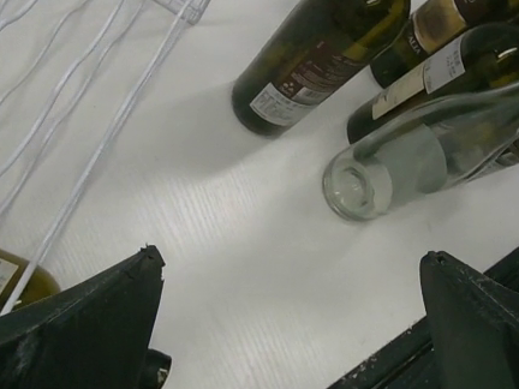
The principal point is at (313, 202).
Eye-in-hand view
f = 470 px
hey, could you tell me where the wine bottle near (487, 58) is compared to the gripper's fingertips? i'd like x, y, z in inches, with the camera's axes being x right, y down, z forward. (6.1, -5.6, 9.9)
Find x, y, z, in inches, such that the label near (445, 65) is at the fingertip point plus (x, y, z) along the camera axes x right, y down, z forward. (5.0, -5.6, 10.8)
